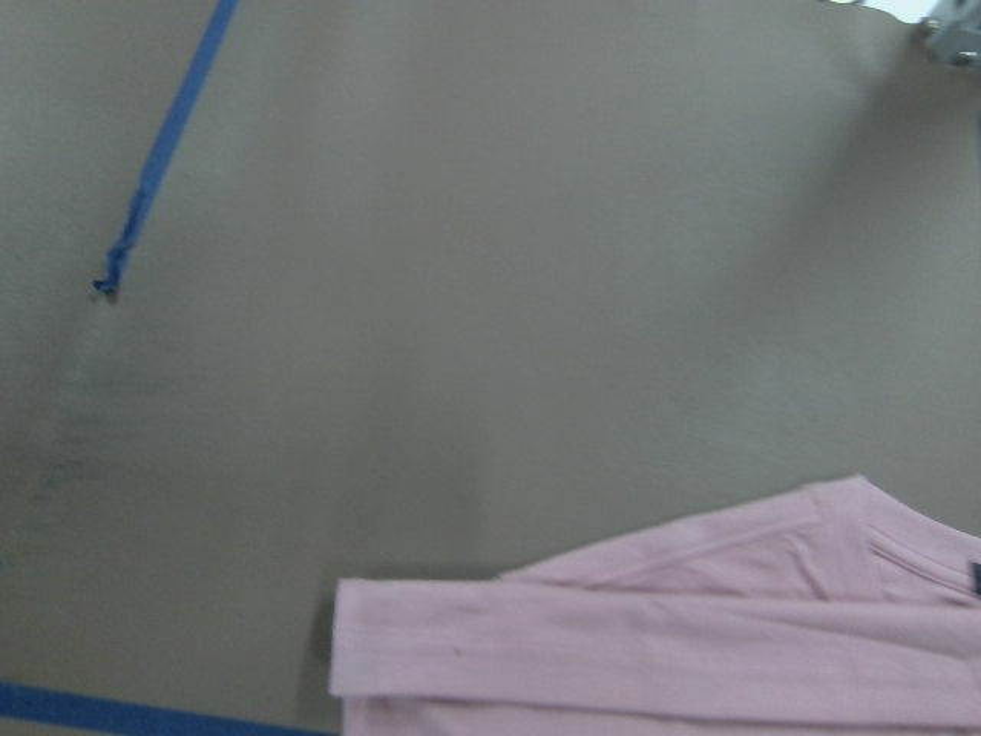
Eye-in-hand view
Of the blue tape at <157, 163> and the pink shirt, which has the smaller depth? the pink shirt
